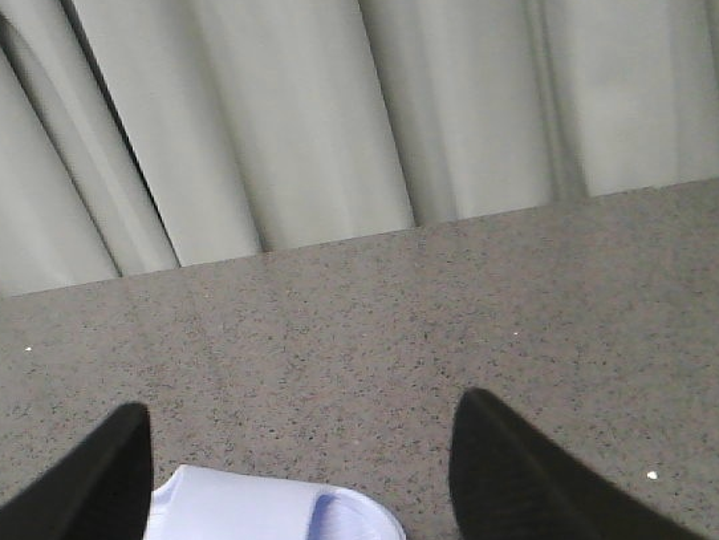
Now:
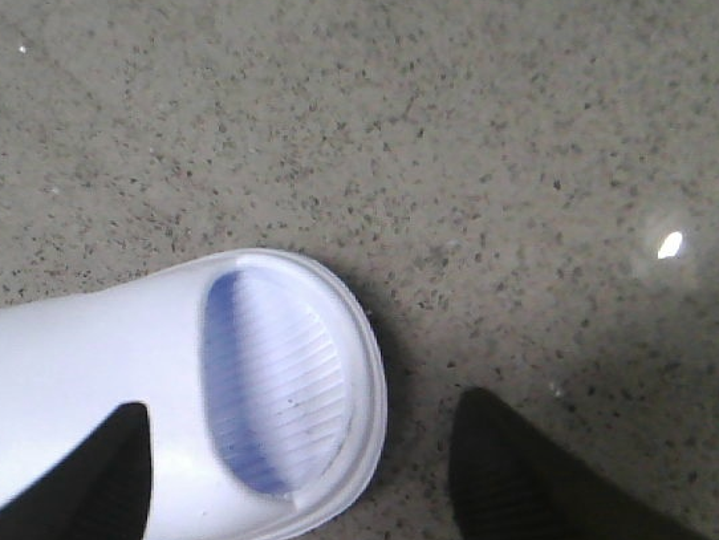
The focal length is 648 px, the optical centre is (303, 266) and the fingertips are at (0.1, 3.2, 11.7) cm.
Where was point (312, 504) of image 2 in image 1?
out of view
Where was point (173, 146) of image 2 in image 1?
[304, 419]
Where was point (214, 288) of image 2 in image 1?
[319, 499]
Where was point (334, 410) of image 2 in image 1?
out of view
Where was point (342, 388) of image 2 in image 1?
out of view
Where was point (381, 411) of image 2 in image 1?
out of view
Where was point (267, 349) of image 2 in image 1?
out of view
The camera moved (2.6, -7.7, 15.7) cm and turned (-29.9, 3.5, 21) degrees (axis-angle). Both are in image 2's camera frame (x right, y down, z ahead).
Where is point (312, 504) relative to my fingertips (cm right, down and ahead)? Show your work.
Match in image 1: out of view, so can't triangulate
Depth by eye ~ 18.1 cm
Right of the camera = (x - centre x) * depth / focal length = (312 - 303) * 18.1 / 648 = 0.3 cm
Down from the camera = (y - centre y) * depth / focal length = (504 - 266) * 18.1 / 648 = 6.6 cm
From the fingertips = (right, down, depth) - fingertips = (0.3, 6.6, 18.1) - (0.1, 3.2, 11.7) = (0.2, 3.4, 6.4) cm
Between the fingers? no
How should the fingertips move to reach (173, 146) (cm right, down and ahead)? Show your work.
Match in image 1: (304, 419)
Lens distortion: small
Without the rotation = (304, 419) rotated by (29.9, -3.5, -21) degrees = (256, 77)
Parallax in x = 256 - 173 = 83 px
Pixels from centre = 256 - 303 = -47 px
Depth = (focal length * move right - pixels from centre * move ahead) / parallax = (648 * 2.6 - (-47) * 15.7) / 83 = (1684.8 - (-737.9)) / 83 = 2422.7 / 83 = 29.2 cm
Right of the camera = (x - centre x) * depth / focal length = (173 - 303) * 29.2 / 648 = -5.9 cm
Down from the camera = (y - centre y) * depth / focal length = (146 - 266) * 29.2 / 648 = -5.4 cm
From the fingertips = (right, down, depth) - fingertips = (-5.9, -5.4, 29.2) - (0.1, 3.2, 11.7) = (-6.0, -8.6, 17.5) cm
Between the fingers? no
